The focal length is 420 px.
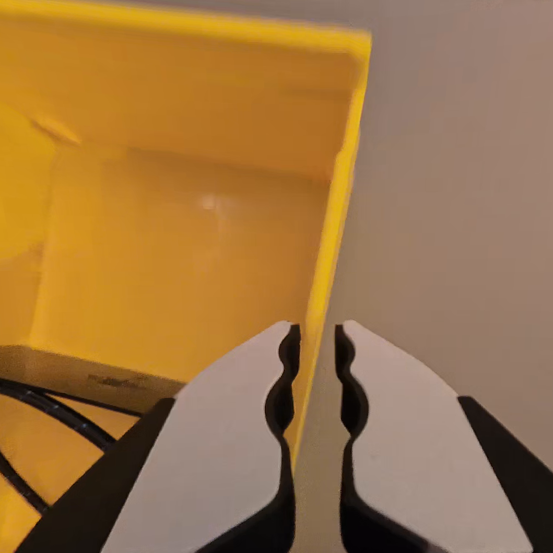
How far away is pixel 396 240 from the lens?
0.769 ft

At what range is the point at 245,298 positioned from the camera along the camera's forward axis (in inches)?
9.91

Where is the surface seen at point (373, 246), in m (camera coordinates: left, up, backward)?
(-0.056, 0.015, -0.237)

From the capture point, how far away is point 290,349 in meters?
0.120

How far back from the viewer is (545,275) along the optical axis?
211 mm

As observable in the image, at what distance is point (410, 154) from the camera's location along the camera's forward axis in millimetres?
238

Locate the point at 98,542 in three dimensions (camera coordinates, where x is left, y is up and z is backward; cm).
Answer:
(2.8, -4.2, -6.3)

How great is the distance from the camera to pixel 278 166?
247 millimetres

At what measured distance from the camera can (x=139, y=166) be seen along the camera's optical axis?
0.279 m

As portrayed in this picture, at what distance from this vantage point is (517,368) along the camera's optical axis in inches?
8.21

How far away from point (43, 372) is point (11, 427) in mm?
97

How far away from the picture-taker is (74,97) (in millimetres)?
234

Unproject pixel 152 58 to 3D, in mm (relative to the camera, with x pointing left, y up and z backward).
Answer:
(45, 80, -186)
